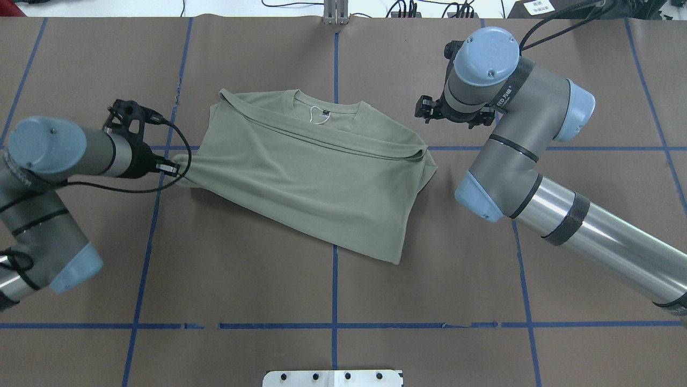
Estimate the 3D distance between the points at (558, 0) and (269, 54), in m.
0.88
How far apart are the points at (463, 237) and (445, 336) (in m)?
0.21
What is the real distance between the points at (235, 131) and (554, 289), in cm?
79.3
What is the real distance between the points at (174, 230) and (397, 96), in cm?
61.6
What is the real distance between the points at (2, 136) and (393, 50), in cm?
98.4
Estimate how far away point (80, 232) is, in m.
0.57
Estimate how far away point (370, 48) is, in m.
1.01
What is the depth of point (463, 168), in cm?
88.9
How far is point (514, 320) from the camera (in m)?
0.76
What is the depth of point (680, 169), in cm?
89.2
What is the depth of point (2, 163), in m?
0.51
